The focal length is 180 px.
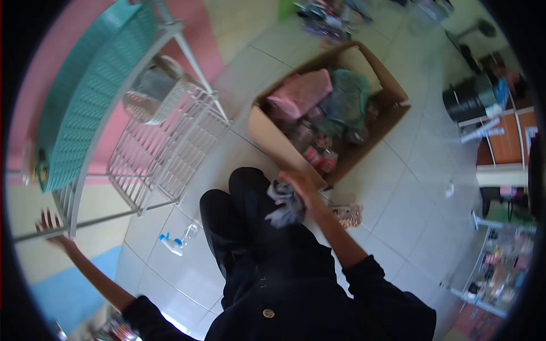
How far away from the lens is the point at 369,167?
0.732m

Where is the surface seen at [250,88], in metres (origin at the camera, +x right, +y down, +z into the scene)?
(-0.104, -0.392, 0.703)

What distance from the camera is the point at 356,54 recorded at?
1.672ft

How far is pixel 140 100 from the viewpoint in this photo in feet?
1.129

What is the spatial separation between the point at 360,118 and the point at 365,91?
0.347ft

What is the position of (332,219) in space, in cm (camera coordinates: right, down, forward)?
(11.2, 8.3, 32.0)

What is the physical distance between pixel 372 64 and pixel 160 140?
0.789 meters

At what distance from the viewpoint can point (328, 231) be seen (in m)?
0.321

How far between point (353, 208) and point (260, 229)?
0.437 metres

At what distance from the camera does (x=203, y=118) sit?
64.1 centimetres

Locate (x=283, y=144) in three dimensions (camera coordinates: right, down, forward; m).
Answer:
(0.026, -0.090, 0.491)

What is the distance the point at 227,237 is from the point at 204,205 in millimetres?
156

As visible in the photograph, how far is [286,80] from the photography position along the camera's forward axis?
0.507m

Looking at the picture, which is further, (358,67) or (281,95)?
(358,67)

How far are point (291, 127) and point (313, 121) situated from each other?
0.086 metres

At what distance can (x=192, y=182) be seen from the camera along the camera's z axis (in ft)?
2.124

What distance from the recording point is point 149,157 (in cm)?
38.9

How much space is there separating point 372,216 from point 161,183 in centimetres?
96.0

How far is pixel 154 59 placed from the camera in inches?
11.19

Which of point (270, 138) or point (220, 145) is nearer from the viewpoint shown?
point (270, 138)
